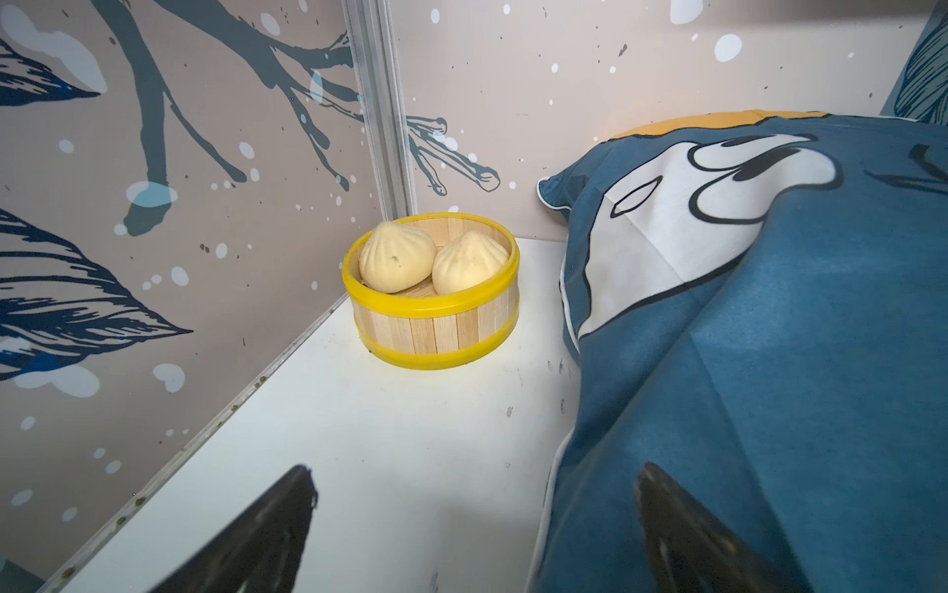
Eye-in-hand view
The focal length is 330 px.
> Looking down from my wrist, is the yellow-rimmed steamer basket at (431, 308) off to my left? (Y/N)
Y
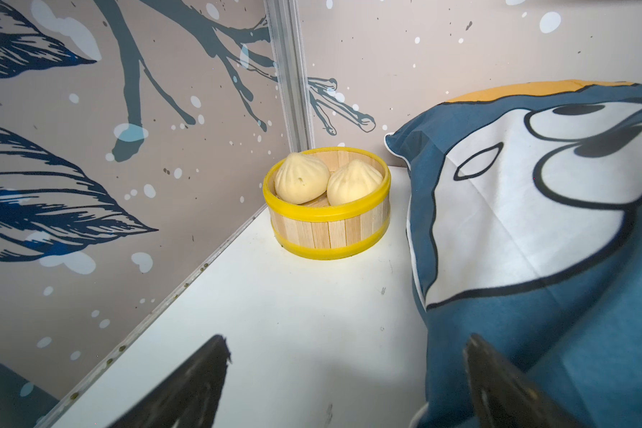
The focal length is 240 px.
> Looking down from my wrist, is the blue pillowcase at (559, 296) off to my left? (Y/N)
N
